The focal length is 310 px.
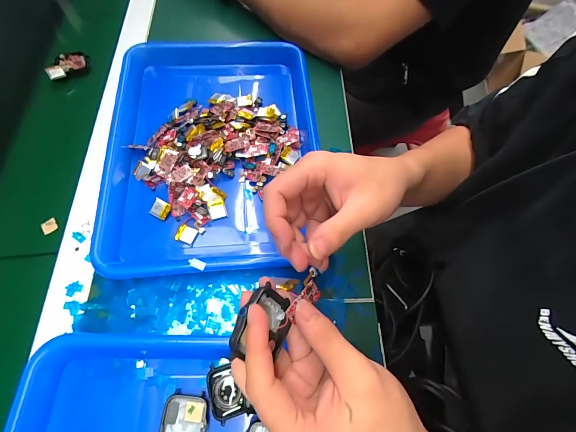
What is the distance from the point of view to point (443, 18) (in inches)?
17.32

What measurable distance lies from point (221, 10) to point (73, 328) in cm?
51.0

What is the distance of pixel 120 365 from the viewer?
288 mm

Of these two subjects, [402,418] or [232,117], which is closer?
[402,418]

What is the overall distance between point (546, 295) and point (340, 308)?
17.3 centimetres

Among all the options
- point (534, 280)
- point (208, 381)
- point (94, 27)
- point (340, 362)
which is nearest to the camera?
point (340, 362)

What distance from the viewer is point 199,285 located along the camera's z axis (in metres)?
0.324

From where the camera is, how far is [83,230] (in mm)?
342

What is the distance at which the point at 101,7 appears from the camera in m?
1.015

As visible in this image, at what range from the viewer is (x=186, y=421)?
0.894 feet

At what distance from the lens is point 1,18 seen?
0.989 metres

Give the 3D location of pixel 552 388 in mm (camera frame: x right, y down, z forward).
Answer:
(196, 127, 226)

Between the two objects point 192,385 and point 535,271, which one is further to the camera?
point 192,385

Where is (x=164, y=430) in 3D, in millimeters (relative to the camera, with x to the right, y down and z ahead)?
(-107, 186, 266)

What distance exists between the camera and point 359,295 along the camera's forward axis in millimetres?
335

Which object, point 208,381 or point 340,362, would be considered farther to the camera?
point 208,381

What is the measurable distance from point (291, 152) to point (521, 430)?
1.104 ft

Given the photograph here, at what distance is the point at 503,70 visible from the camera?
1.235 m

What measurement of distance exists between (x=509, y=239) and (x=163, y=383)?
34.7cm

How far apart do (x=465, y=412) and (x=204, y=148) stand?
402 millimetres

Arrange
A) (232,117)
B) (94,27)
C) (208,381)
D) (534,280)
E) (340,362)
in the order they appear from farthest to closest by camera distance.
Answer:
(94,27)
(232,117)
(208,381)
(534,280)
(340,362)

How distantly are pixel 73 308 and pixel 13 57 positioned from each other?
1311 mm

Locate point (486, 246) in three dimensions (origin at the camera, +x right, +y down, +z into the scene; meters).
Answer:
(0.195, 0.030, 0.302)
